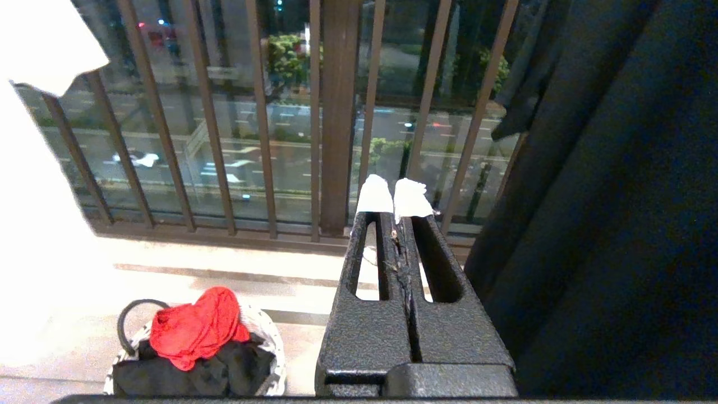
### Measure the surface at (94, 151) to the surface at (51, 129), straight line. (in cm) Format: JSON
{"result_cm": 11.4}

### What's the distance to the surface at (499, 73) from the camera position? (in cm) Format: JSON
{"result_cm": 82.0}

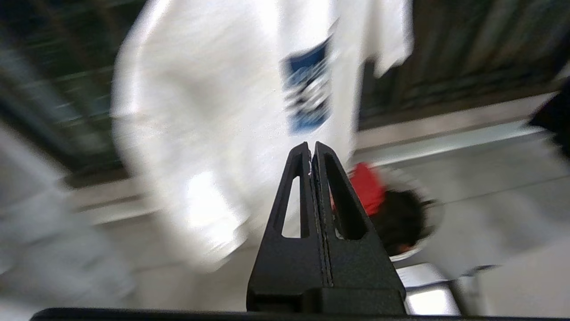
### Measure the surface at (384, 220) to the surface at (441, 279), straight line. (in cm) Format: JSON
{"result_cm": 27.1}

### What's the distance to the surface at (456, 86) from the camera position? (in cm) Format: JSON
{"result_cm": 126.8}

